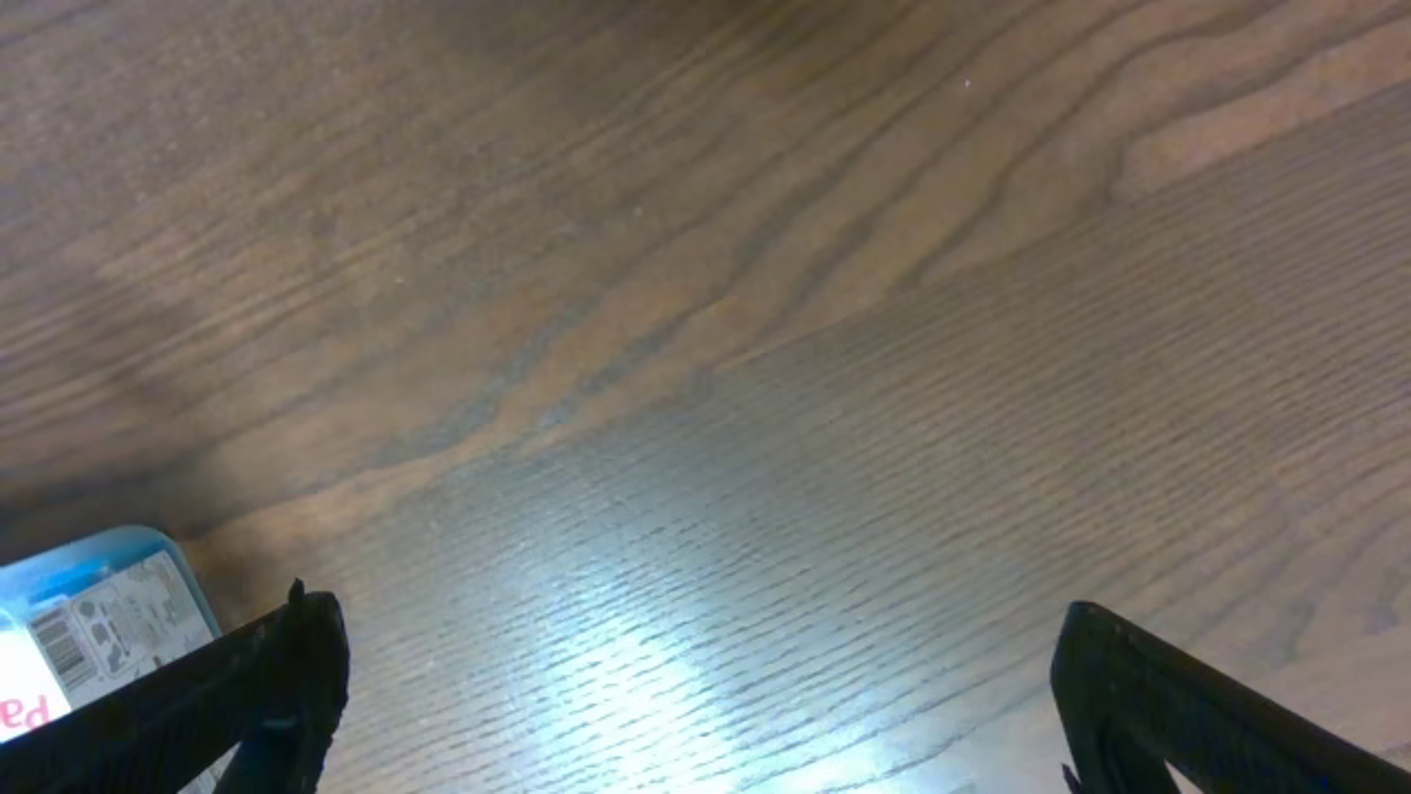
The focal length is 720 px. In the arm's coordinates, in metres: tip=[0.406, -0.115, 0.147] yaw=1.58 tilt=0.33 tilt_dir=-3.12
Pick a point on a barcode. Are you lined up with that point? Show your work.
Barcode: pixel (51, 629)
Going straight down, the gripper lands at: (703, 448)
Gap right in the picture ≈ -0.189 m
Gap up in the picture ≈ -0.046 m
Picture right, in the arm's axes = (cos(yaw), sin(yaw)) = (cos(1.58), sin(1.58)) = (-0.009, 1.000)
Picture up, in the arm's axes = (-sin(yaw), cos(yaw)) = (-1.000, -0.009)
Move = gap right × picture right + gap up × picture up = -0.189 × (-0.009, 1.000) + (-0.046) × (-1.000, -0.009) = (0.048, -0.189) m
New position = tip + move = (0.406, -0.115) + (0.048, -0.189) = (0.454, -0.304) m
Distance to move = √(0.048² + (-0.189)²) = 0.195 m
Lined up (within 0.02 m)? 0.195 ≥ 0.02, so no
